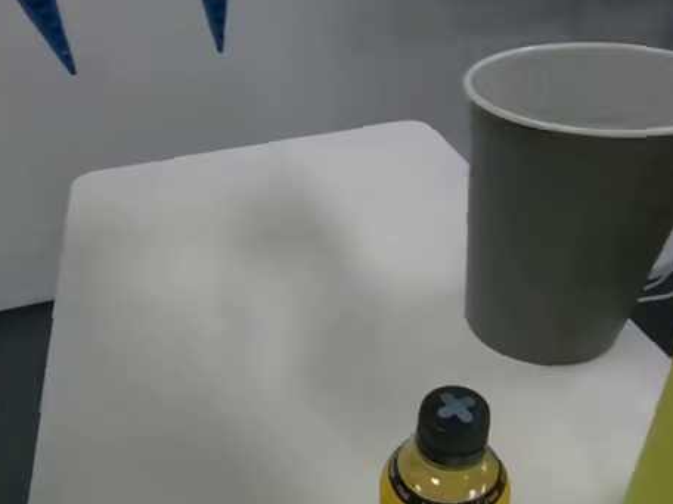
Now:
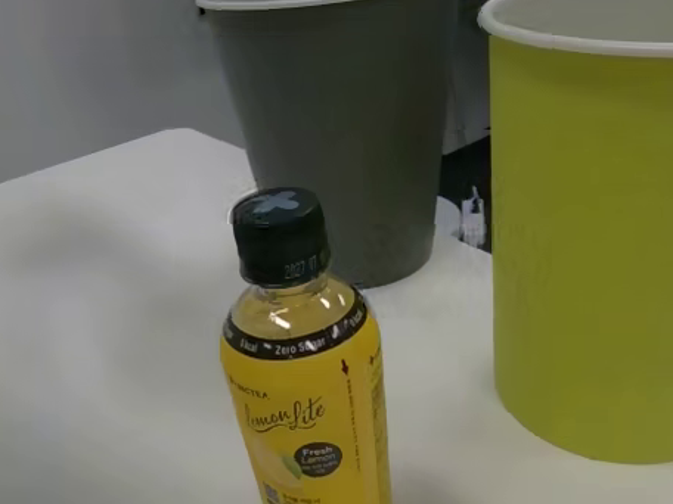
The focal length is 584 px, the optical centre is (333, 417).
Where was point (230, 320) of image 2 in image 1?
[396, 461]
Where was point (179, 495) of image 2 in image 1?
out of view
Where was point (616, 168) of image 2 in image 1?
out of view
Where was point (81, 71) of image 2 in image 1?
[349, 21]
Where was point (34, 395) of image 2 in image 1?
[231, 377]
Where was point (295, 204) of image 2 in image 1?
[470, 417]
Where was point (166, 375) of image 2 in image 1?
[338, 393]
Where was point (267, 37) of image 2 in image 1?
[518, 142]
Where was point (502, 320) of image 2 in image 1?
[644, 469]
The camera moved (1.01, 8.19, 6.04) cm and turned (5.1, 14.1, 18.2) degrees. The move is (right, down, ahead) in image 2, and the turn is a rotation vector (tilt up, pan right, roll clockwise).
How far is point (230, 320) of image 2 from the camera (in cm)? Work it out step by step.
Match in image 1: (396, 461)
Lens distortion: small
Without the rotation = (396, 461) rotated by (-5.1, -14.1, -18.2) degrees = (273, 514)
Disparity in y = 514 - 320 = 194 px
Pixels from centre = 514 - 417 = 97 px
Depth = (focal length * move down - pixels from centre * move ahead) / disparity = (584 * 8.19 - 97 * 6.04) / 194 = (4782.96 - 585.88) / 194 = 4197.08 / 194 = 21.6 cm
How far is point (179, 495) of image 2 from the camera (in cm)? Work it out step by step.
Match in image 1: out of view, so can't triangulate
Estimated depth ≈ 37.9 cm
